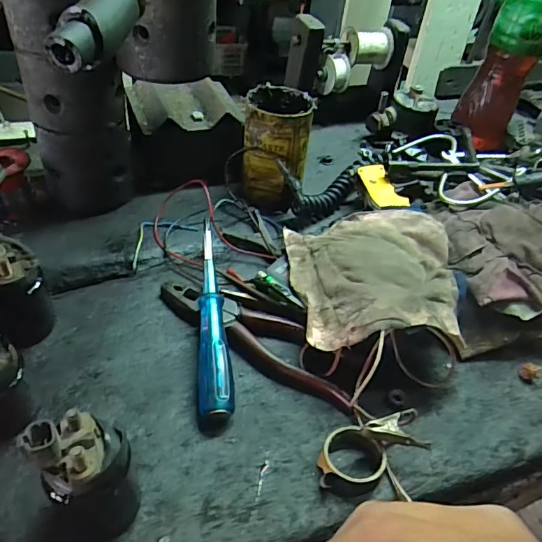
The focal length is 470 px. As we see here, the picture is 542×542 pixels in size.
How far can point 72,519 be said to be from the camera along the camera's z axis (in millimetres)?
292

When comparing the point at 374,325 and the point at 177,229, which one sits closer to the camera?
the point at 374,325

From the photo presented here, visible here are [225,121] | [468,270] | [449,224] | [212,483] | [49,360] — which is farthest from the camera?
[225,121]

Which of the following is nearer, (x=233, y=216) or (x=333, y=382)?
(x=333, y=382)

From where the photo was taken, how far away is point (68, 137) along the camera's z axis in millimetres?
452

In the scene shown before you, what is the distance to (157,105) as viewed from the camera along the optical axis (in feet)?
1.701

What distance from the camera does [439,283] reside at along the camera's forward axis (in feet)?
1.353

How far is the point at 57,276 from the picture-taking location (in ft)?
1.491

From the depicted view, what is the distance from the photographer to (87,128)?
1.490 ft

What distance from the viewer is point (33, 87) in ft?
1.400

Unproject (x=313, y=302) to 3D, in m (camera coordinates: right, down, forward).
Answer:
(0.038, 0.028, 0.419)

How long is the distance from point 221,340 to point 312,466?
0.384 ft

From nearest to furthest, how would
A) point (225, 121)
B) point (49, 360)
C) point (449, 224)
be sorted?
point (49, 360)
point (449, 224)
point (225, 121)

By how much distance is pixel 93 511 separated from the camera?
0.968ft

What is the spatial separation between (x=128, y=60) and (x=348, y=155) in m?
0.348

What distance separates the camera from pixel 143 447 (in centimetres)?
34.5

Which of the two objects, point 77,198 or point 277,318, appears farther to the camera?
point 77,198

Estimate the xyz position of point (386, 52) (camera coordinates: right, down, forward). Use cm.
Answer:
(16.3, -30.9, 66.7)

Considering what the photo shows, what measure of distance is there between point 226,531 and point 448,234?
1.065ft

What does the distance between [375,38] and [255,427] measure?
1.838 ft

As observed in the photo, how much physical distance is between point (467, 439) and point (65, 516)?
0.289 meters

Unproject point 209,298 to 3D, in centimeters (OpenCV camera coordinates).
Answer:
(-5.3, 2.4, 40.6)
